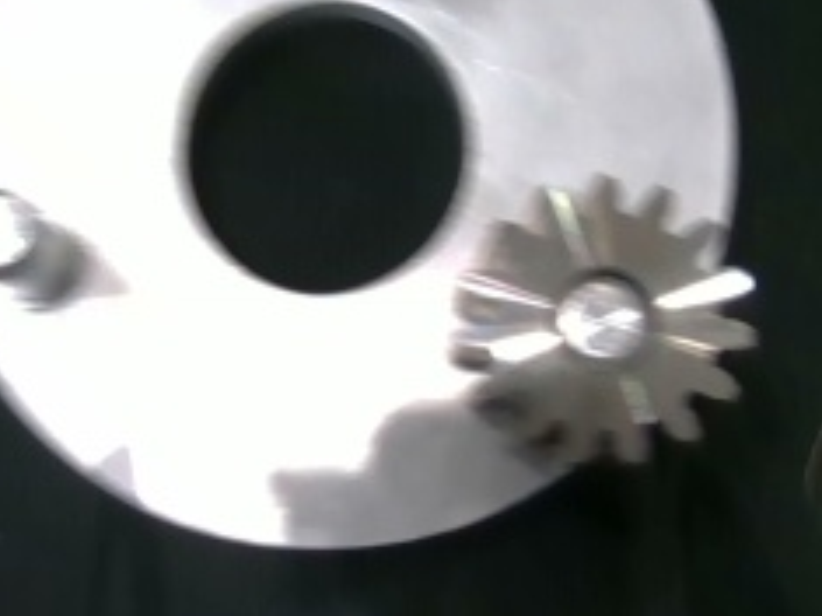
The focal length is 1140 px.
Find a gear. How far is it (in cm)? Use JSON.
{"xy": [596, 334], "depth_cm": 16.8}
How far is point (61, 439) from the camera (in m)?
0.200
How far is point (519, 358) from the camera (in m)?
0.169
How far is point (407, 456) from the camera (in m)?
0.197
